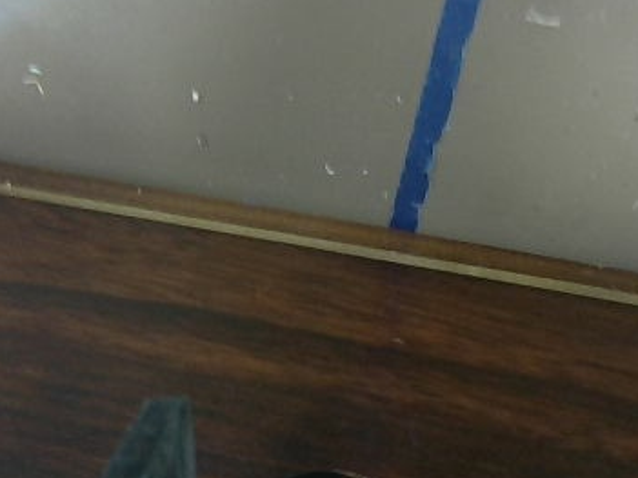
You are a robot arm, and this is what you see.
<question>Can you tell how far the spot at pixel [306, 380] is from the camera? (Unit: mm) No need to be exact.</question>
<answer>231 millimetres</answer>
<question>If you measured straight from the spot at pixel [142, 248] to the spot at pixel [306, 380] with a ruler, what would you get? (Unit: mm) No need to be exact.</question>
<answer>70 millimetres</answer>
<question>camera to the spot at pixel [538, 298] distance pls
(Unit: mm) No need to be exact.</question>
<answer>264 millimetres</answer>
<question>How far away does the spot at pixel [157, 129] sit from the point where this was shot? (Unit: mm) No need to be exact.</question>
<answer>274 millimetres</answer>
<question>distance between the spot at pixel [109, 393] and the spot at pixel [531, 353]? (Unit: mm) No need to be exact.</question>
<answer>117 millimetres</answer>
